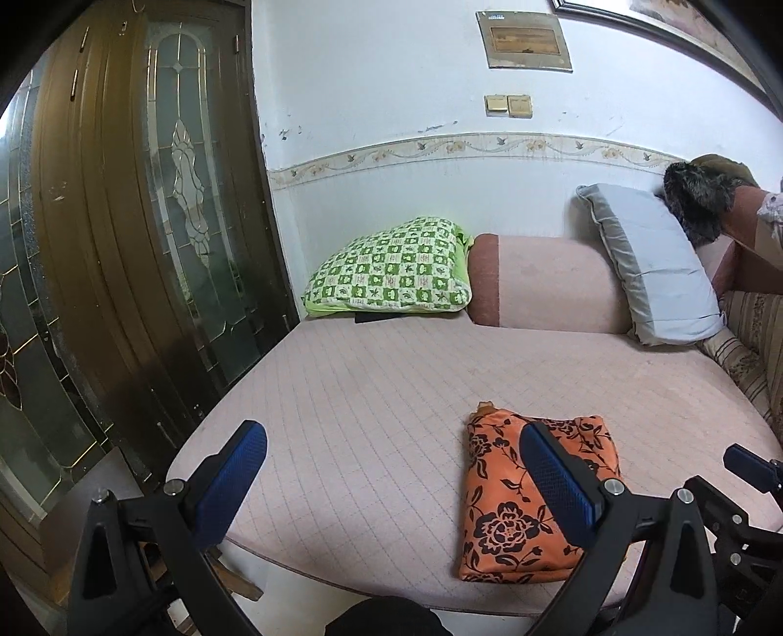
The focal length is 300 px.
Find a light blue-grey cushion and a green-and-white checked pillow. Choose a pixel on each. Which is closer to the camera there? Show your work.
Light blue-grey cushion: at (629, 226), depth: about 64.8 cm
Green-and-white checked pillow: at (411, 268), depth: about 88.0 cm
Compare the depths: 64.8 < 88.0
Answer: light blue-grey cushion
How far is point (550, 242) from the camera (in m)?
0.894
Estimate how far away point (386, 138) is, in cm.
101.2
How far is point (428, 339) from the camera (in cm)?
82.7
